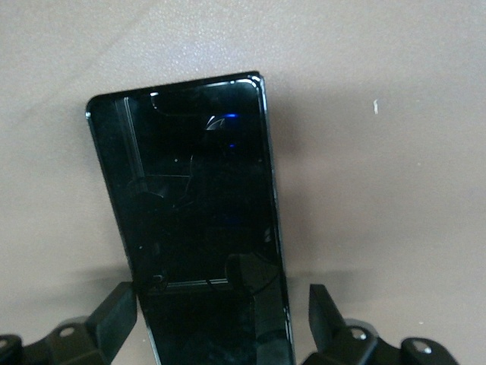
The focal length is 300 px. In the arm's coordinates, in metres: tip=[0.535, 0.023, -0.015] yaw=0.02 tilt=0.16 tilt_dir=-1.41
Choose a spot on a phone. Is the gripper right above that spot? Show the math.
Phone: pixel (183, 148)
Where the gripper would land: (225, 290)
Error right in the image ≈ -0.013 m
Error up in the image ≈ 0.084 m
Image right, in the arm's axes = (cos(yaw), sin(yaw)) = (cos(0.02), sin(0.02)) = (1.000, 0.020)
Image up, in the arm's axes = (-sin(yaw), cos(yaw)) = (-0.020, 1.000)
Move = error right × image right + error up × image up = -0.013 × (1.000, 0.020) + 0.084 × (-0.020, 1.000) = (-0.015, 0.084) m
Target = tip + move = (0.535, 0.023) + (-0.015, 0.084) = (0.520, 0.107) m
Length of the move = √((-0.015)² + 0.084²) = 0.085 m
Lined up (within 0.02 m)? 0.085 ≥ 0.02, so no
